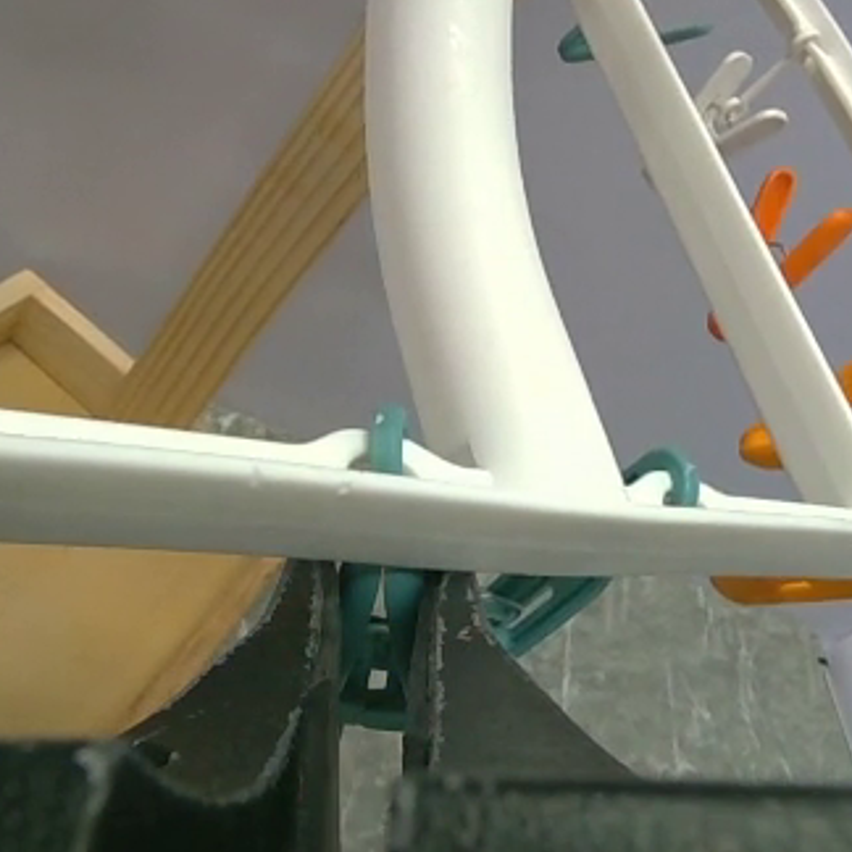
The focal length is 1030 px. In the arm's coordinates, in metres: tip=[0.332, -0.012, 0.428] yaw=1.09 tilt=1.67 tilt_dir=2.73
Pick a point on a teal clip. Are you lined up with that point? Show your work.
Teal clip: at (529, 608)
Where the gripper would land if it went straight down: (400, 568)
Gap right in the image ~ 0.021 m
Gap up in the image ~ -0.001 m
Image right, in the arm's axes = (cos(yaw), sin(yaw)) = (cos(1.09), sin(1.09)) = (0.462, 0.887)
Image up, in the arm's axes = (-sin(yaw), cos(yaw)) = (-0.887, 0.462)
Move = gap right * image right + gap up * image up = 0.021 * (0.462, 0.887) + (-0.001) * (-0.887, 0.462) = (0.011, 0.018) m
Target = tip + move = (0.332, -0.012) + (0.011, 0.018) = (0.343, 0.006) m
Distance to move = sqrt(0.011**2 + 0.018**2) = 0.021 m
Lined up (within 0.02 m)? 0.021 >= 0.02, so no
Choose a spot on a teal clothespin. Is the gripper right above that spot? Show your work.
Teal clothespin: at (377, 595)
Where the gripper would land if it went straight down: (400, 568)
Gap right in the image ~ -0.011 m
Gap up in the image ~ -0.019 m
Image right, in the arm's axes = (cos(yaw), sin(yaw)) = (cos(1.09), sin(1.09)) = (0.462, 0.887)
Image up, in the arm's axes = (-sin(yaw), cos(yaw)) = (-0.887, 0.462)
Move = gap right * image right + gap up * image up = -0.011 * (0.462, 0.887) + (-0.019) * (-0.887, 0.462) = (0.012, -0.019) m
Target = tip + move = (0.332, -0.012) + (0.012, -0.019) = (0.344, -0.031) m
Distance to move = sqrt(0.012**2 + (-0.019)**2) = 0.022 m
Lined up (within 0.02 m)? 0.022 >= 0.02, so no
